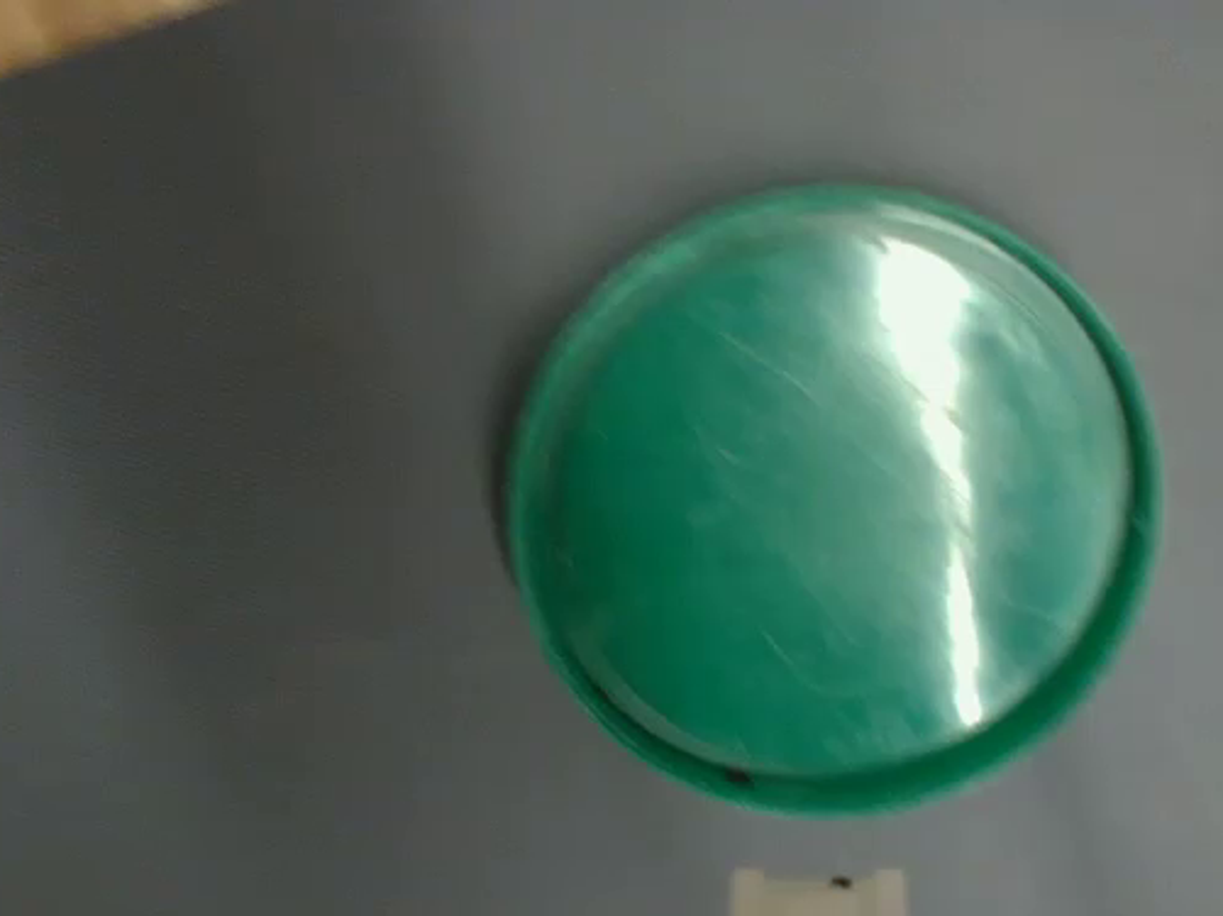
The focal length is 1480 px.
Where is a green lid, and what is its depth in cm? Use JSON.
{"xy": [831, 489], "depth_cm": 19.9}
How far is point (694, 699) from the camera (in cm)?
20.9
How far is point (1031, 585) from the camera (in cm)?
20.6
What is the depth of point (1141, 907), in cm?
23.2
